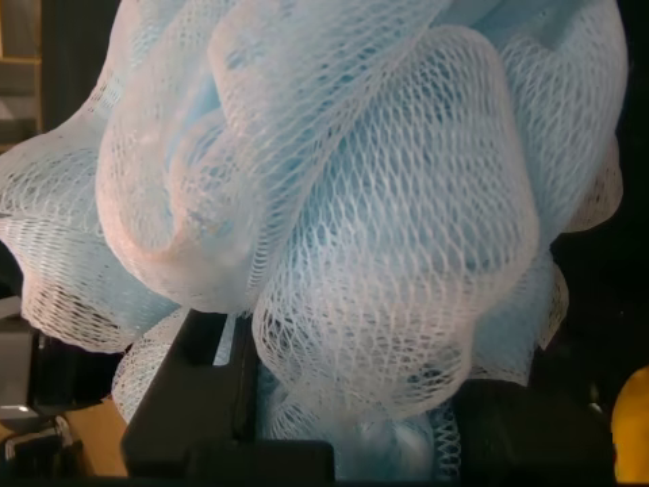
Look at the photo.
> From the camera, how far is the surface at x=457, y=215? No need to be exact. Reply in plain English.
It's about 0.08 m away.
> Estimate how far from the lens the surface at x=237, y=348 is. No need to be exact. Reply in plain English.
That's 0.09 m.
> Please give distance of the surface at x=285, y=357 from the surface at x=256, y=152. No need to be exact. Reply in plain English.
Close to 0.04 m.
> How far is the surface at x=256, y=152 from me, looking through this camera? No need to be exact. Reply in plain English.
Looks like 0.08 m.
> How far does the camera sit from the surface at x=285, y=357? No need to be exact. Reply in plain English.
Maybe 0.09 m.
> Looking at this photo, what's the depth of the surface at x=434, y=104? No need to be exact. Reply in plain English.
Its depth is about 0.08 m.
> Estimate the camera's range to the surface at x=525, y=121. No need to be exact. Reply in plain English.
About 0.08 m from the camera.
